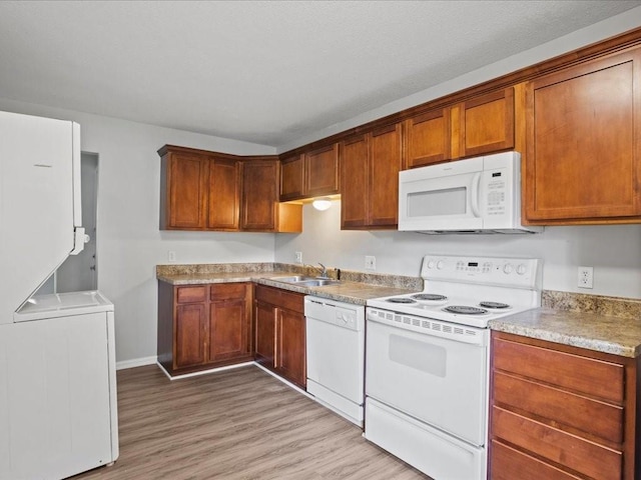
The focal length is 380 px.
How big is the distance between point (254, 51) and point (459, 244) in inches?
73.8

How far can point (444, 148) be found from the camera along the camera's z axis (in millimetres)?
2447

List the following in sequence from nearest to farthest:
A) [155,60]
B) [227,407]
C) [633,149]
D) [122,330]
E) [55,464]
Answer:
[633,149] → [55,464] → [155,60] → [227,407] → [122,330]

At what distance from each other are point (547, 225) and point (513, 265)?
400 mm

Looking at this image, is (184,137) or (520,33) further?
(184,137)

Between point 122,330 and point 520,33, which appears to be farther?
point 122,330

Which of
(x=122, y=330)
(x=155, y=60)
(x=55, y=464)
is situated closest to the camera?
(x=55, y=464)

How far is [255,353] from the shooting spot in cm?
386

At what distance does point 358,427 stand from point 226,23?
2.66 meters

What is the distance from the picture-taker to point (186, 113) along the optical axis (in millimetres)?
3545

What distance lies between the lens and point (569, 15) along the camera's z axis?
78.2 inches

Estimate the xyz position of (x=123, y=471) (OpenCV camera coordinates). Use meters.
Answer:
(-1.10, 1.29, 2.12)

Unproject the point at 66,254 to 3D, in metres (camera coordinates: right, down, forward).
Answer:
(-1.41, 0.08, 2.11)

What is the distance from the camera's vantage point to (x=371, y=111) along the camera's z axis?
3.47 meters

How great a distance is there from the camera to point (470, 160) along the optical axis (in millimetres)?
2260

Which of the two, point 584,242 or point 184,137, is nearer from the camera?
point 584,242

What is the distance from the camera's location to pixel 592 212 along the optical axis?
1788 mm

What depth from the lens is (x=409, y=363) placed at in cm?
219

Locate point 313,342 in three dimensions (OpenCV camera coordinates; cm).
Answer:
(-5, 80, 297)

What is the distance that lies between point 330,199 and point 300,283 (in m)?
0.88

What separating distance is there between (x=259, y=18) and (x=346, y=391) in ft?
7.86

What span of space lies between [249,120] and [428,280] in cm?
230

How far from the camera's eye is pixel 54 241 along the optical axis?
6.77ft
